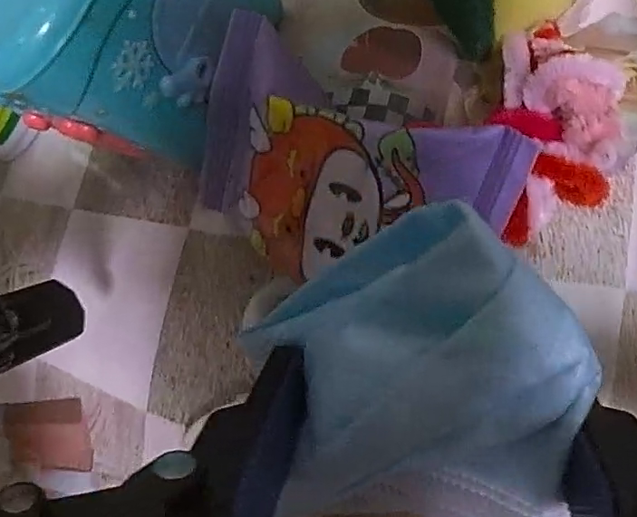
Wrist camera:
**Question:** Estimate the distance that separates the spot at pixel x=185, y=60 and the spot at pixel x=16, y=293. I need it in metres. Just the number.
**Answer:** 0.081

**Question:** what's the real distance the spot at pixel x=382, y=344 to the spot at pixel x=629, y=109
I need it in metres. Just the number.
**Answer:** 0.092

**Question:** Let me know the depth of the spot at pixel x=312, y=186. I need it in metres. Just the number.
**Answer:** 0.120

**Question:** Quick check: how far is the spot at pixel x=312, y=186 from the spot at pixel x=473, y=315? I need it in metres. Just the number.
**Answer:** 0.047

**Question:** Of the spot at pixel x=382, y=344 and the spot at pixel x=386, y=32, which lies nearer to the camera?
**Answer:** spot at pixel x=382, y=344

**Question:** Identify whichever of the spot at pixel x=629, y=109 and the spot at pixel x=473, y=315 lies farther from the camera.
**Answer:** spot at pixel x=629, y=109

**Question:** Looking at this photo, what's the depth of the spot at pixel x=16, y=293? I need it in metres. Just the number.
**Answer:** 0.142

